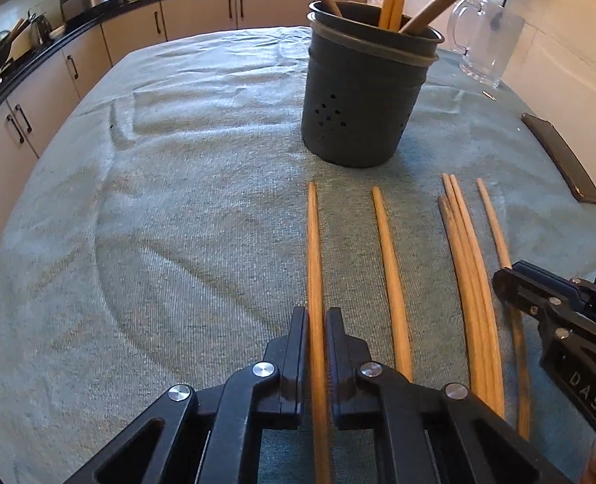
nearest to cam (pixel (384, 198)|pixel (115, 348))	pixel (115, 348)
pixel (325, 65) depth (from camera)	130 mm
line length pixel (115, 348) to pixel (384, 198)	183 mm
